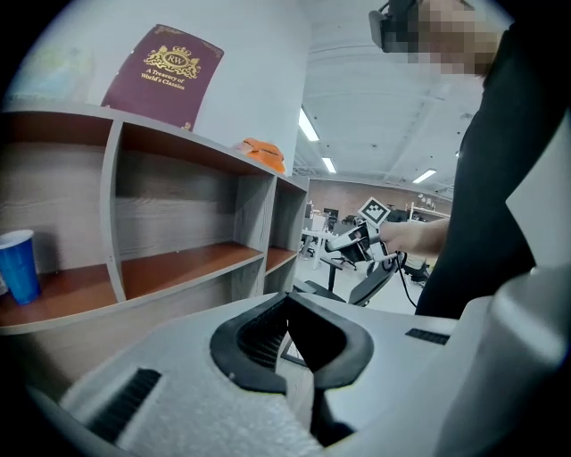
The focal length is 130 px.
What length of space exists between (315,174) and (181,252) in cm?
500.4

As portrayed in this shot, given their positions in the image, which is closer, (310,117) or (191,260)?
(191,260)

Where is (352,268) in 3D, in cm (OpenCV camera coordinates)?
(157.4, 98.9, 284.0)

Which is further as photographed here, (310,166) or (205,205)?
(310,166)

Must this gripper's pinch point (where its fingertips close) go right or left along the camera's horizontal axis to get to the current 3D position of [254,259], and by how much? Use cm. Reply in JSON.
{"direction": "left", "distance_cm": 8.1}

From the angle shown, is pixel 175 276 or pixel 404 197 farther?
pixel 404 197

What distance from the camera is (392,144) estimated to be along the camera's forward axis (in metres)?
2.23

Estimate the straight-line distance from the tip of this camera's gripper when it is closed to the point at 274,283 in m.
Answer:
0.60

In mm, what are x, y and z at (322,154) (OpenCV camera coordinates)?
(1139, -2138, 3709)

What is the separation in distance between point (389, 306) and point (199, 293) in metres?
2.54

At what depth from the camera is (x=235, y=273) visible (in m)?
0.41

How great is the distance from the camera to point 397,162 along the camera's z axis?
8.788 feet

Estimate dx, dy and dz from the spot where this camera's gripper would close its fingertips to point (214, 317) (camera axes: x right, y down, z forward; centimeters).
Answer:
(-5.2, 0.4, -4.1)

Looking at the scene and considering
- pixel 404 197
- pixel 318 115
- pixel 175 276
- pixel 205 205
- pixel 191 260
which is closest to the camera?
pixel 175 276

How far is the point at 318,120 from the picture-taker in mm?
2207

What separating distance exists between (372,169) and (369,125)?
2.25m

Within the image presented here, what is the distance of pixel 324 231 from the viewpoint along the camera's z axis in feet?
8.88

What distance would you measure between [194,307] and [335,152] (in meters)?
4.20

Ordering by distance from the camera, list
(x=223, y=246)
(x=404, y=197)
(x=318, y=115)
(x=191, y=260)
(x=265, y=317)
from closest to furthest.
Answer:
(x=265, y=317)
(x=191, y=260)
(x=223, y=246)
(x=318, y=115)
(x=404, y=197)

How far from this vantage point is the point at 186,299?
288 mm

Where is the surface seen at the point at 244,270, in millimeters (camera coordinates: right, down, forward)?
(-123, 140, 393)

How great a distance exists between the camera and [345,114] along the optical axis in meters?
1.84

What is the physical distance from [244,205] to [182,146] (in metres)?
0.23

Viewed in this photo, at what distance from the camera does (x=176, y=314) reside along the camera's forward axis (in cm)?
26.6

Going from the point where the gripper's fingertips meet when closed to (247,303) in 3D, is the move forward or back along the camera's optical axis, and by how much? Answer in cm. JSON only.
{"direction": "back", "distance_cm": 1.9}

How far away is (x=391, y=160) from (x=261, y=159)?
13.911 feet

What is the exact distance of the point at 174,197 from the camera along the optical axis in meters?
0.24
